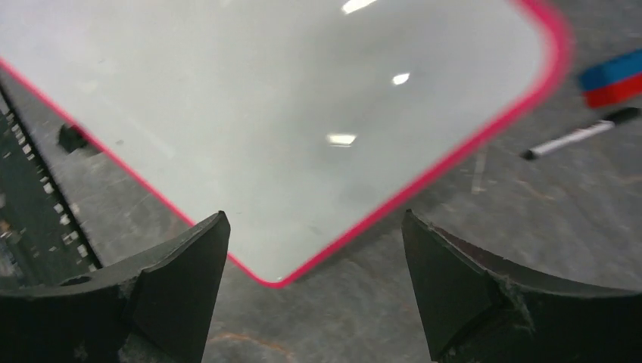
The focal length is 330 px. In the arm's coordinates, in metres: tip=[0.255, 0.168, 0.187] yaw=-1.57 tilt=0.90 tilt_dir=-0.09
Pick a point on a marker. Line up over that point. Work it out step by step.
Marker: pixel (627, 113)
Spot straight below the gripper: (304, 207)
Gap right in the picture ~ 0.363 m
Gap up in the picture ~ 0.094 m
Picture right, in the arm's axes = (cos(yaw), sin(yaw)) = (cos(-1.57), sin(-1.57)) = (0.001, -1.000)
Picture up, in the arm's axes = (-sin(yaw), cos(yaw)) = (1.000, 0.001)
Move = gap right * picture right + gap up * picture up = 0.363 * (0.001, -1.000) + 0.094 * (1.000, 0.001) = (0.094, -0.363) m
Goal = tip + move = (0.255, 0.168) + (0.094, -0.363) = (0.349, -0.195) m
Length of the move = sqrt(0.094**2 + (-0.363)**2) = 0.375 m
Lined up to begin with (within 0.02 m)? 0.375 >= 0.02, so no
